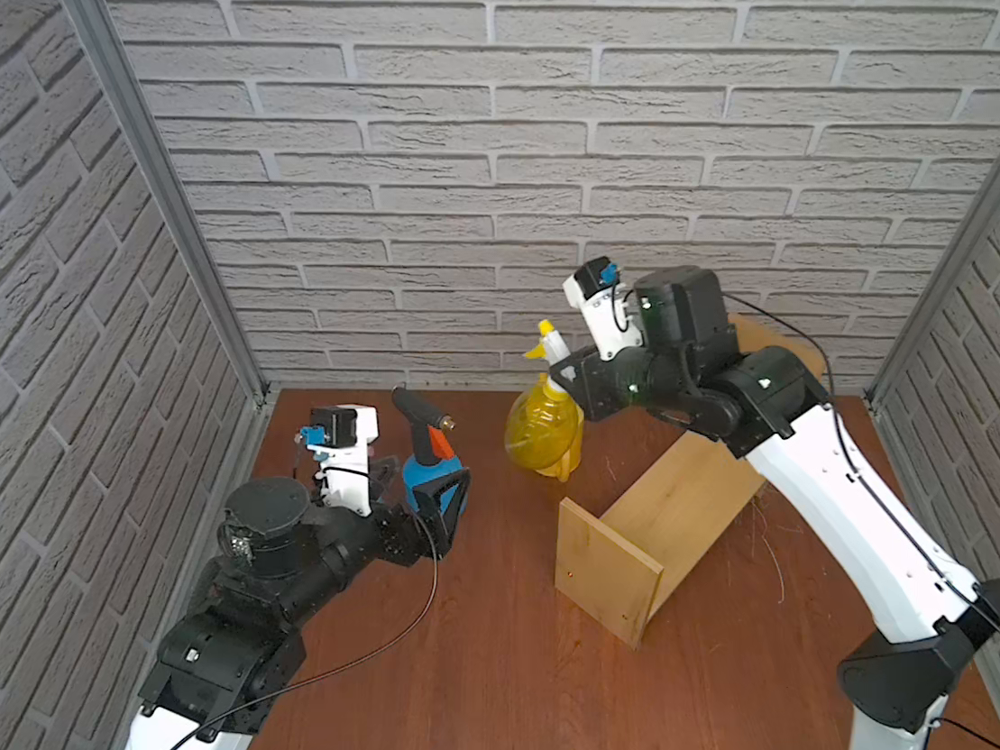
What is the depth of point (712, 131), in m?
0.896
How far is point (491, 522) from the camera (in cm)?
103.9
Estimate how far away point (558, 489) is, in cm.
108.4
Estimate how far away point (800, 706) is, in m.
0.869
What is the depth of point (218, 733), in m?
0.426
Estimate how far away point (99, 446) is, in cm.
82.0
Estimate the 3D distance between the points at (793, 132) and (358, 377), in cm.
83.8
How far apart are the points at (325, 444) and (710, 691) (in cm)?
63.0
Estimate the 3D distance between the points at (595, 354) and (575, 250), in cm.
47.9
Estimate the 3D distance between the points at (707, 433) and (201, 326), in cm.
90.5
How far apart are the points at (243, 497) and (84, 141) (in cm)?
62.4
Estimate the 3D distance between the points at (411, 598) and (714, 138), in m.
0.782
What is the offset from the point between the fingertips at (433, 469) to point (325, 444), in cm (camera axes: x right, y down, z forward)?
-6.8, -2.2, -11.8
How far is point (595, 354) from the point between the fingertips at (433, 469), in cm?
19.4
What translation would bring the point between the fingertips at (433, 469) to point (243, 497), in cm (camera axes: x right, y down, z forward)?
-10.6, 1.5, -18.1
